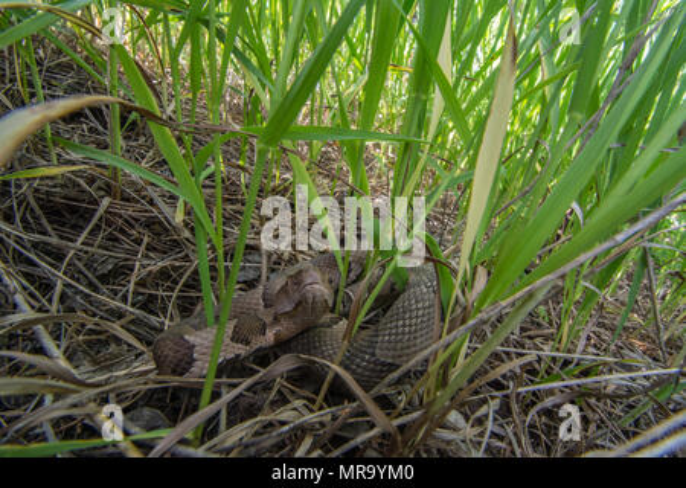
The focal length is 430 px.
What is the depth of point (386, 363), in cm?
33.7
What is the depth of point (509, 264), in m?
0.23
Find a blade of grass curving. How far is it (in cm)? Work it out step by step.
Position in the image: (166, 144)
Endpoints: (118, 46), (217, 243)
Size in the image = sqrt((217 - 118)**2 + (243 - 46)**2) = 220 px
Physical size ~ 12.0 cm
Depth = focal length * physical size / size in the image = 430 * 12.0 / 220 = 23.5 cm
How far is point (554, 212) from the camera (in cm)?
22.3
